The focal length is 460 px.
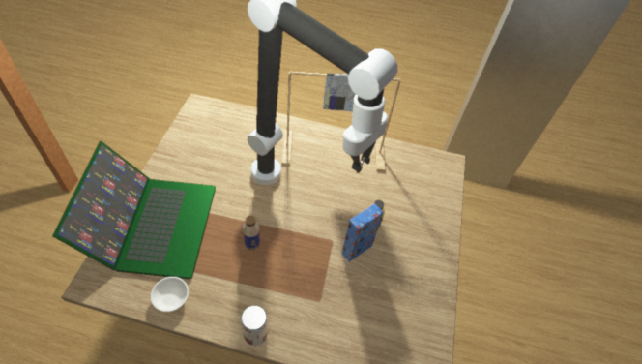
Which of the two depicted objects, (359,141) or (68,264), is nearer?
(359,141)

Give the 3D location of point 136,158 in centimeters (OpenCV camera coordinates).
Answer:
(-105.3, -13.6, 256.2)

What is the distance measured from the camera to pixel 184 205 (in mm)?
1455

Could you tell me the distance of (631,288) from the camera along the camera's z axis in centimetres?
232.3

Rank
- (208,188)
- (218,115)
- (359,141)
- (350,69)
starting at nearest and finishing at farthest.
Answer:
(350,69) < (359,141) < (208,188) < (218,115)

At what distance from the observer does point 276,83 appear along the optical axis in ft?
3.985

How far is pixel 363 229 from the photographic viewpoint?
1272mm

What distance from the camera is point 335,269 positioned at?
1.377m

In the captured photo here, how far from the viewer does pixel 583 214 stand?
101.35 inches

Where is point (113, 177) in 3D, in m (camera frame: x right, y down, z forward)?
(-0.638, -0.013, 1.377)

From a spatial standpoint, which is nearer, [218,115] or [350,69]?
[350,69]

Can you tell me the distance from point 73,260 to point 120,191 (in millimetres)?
1021

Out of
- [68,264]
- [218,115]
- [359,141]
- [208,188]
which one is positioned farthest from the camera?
[68,264]

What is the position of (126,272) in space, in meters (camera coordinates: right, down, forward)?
(-0.568, 0.263, 1.311)

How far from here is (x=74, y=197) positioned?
1245 mm

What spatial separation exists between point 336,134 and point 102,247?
88.7 centimetres

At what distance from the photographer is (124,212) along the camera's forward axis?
1.380m

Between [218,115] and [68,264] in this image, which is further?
[68,264]

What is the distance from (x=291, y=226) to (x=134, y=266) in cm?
48.3

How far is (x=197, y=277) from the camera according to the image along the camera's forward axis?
52.16 inches

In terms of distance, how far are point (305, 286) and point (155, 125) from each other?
1.808 metres

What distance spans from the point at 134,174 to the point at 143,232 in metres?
0.201

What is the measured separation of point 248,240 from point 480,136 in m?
1.523
